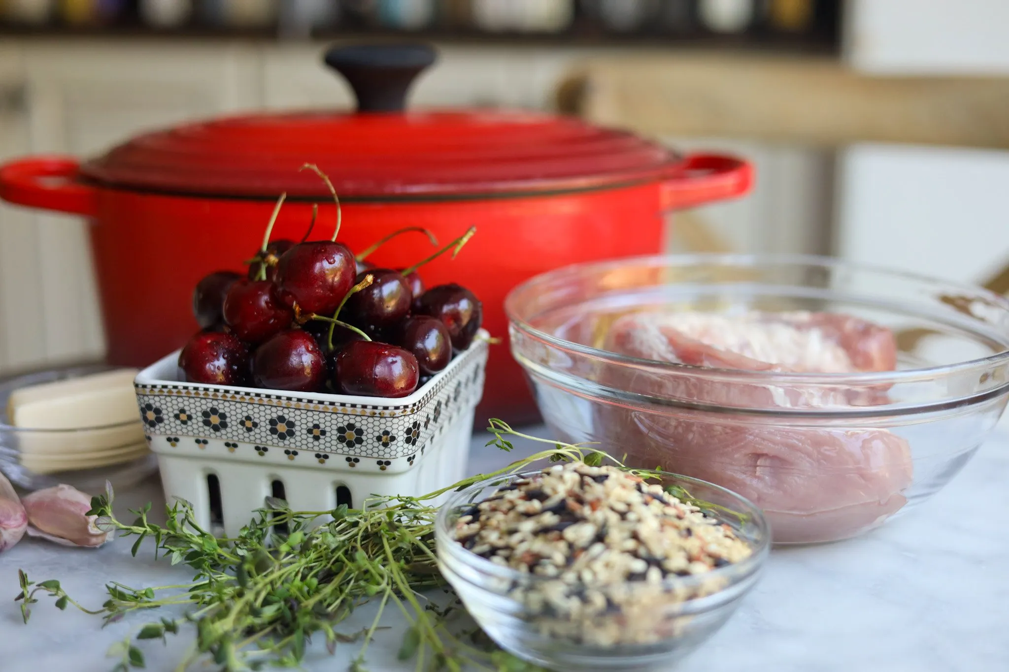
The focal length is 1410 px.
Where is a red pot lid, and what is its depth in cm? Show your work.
Position in the image: (384, 147)
Opposite edges: (85, 163), (678, 155)
Span in the image = √((678 − 85)² + (163 − 155)²) = 593 px
Physical span ≈ 26.2 cm
Distance = focal length × physical span ÷ span in the image = 1410 × 26.2 ÷ 593 = 62.3 cm
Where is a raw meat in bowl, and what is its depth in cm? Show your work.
Position in the image: (754, 447)
Opposite edges: (605, 338), (908, 484)
Span in the image = √((908 − 605)² + (484 − 338)²) = 336 px
Physical span ≈ 12.1 cm
Distance = focal length × physical span ÷ span in the image = 1410 × 12.1 ÷ 336 = 50.8 cm
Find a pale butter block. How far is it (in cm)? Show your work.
Position in the image: (77, 402)
Opposite edges: (7, 411), (135, 396)
Span in the image = √((135 − 7)² + (411 − 396)²) = 129 px
Physical span ≈ 5.2 cm
Distance = focal length × physical span ÷ span in the image = 1410 × 5.2 ÷ 129 = 56.8 cm
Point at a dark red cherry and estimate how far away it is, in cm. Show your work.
Position in the image: (374, 370)
Opposite edges: (334, 366), (419, 374)
Span in the image = √((419 − 334)² + (374 − 366)²) = 85 px
Physical span ≈ 2.9 cm
Distance = focal length × physical span ÷ span in the image = 1410 × 2.9 ÷ 85 = 48.1 cm
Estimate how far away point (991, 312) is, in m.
0.594
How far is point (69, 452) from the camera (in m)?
0.552
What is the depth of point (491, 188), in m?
0.593
